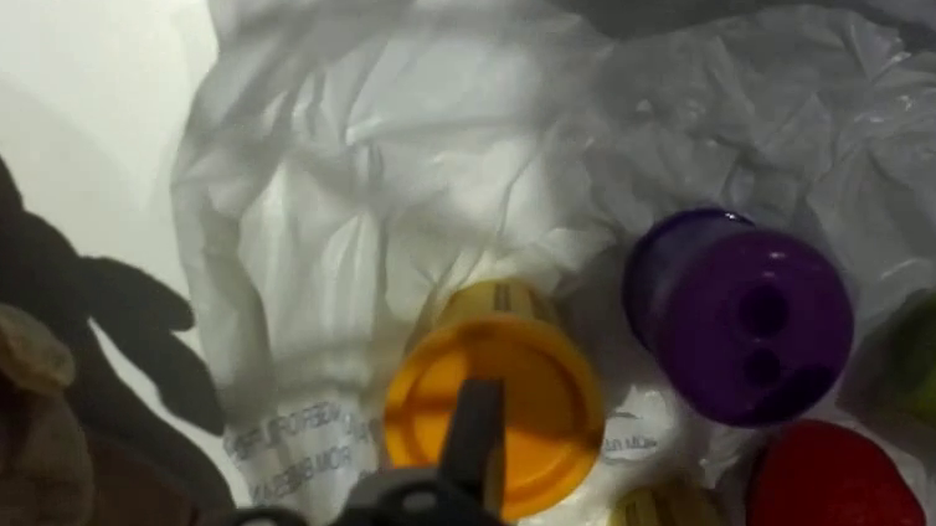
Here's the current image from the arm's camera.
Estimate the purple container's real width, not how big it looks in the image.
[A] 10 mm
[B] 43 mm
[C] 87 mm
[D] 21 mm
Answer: B
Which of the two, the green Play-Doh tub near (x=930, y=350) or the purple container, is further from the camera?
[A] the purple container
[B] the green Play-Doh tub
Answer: B
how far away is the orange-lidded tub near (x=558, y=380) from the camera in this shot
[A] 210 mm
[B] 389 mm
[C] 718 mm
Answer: A
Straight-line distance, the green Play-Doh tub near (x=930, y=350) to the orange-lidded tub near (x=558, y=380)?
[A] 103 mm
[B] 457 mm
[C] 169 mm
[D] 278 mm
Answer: A
